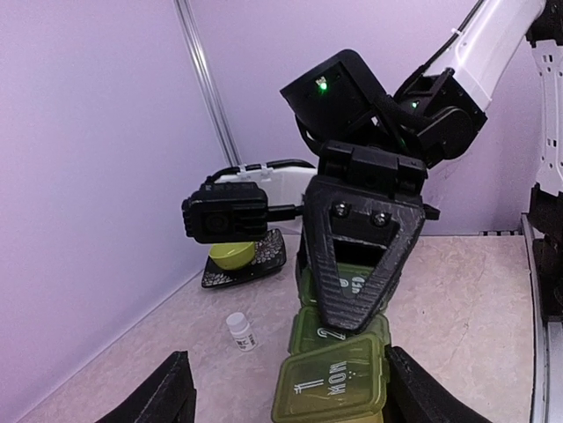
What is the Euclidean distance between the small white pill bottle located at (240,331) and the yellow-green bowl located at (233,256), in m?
~0.237 metres

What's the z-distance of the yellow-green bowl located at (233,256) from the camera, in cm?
It's 65.6 centimetres away.

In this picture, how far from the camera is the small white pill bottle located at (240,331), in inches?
I'd say 17.3 inches.

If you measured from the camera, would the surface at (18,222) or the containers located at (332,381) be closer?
Looks like the containers located at (332,381).

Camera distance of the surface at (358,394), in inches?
Somewhere near 3.3 inches.

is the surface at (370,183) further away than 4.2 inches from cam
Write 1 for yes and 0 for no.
1

